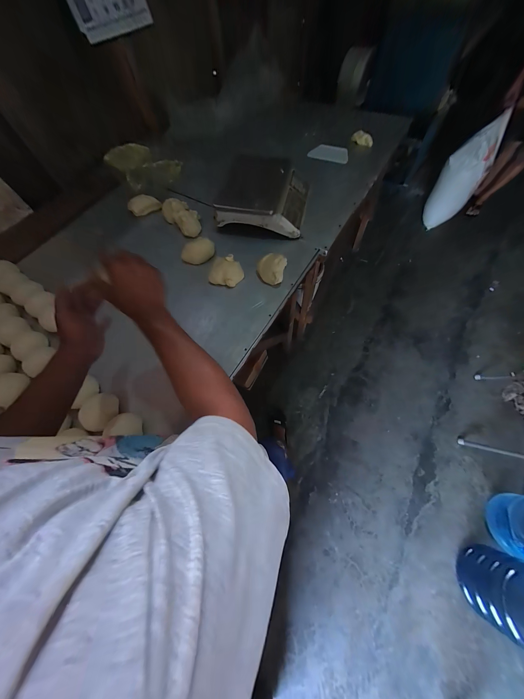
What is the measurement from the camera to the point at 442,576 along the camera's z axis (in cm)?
104.3

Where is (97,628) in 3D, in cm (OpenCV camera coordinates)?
(-5.7, 9.7, 7.9)

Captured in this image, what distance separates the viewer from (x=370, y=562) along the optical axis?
1075 millimetres

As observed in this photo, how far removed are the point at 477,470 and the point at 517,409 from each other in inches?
19.66

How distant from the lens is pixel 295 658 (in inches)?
37.54

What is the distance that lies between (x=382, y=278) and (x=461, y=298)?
627 millimetres

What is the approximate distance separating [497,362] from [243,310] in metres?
1.769

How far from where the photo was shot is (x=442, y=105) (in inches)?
67.46

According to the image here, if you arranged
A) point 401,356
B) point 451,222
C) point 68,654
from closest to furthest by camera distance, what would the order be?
1. point 68,654
2. point 401,356
3. point 451,222

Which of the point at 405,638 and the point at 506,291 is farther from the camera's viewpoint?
the point at 506,291

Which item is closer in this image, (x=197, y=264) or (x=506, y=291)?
(x=197, y=264)

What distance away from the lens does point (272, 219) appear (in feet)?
2.623

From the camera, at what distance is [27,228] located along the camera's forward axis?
1111 millimetres

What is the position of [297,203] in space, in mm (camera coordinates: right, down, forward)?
(135, -551, 852)

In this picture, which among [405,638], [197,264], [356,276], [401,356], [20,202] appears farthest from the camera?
[356,276]

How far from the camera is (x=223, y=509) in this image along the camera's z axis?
0.490ft

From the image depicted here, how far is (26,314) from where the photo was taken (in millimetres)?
795

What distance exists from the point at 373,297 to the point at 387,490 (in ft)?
4.159

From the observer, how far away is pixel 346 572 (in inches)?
41.70

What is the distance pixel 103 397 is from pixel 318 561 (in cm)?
121.6

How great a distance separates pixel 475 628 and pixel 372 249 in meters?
2.132

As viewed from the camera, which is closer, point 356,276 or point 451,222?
point 356,276

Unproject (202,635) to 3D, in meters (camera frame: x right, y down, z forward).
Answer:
(-0.024, 0.114, 0.090)
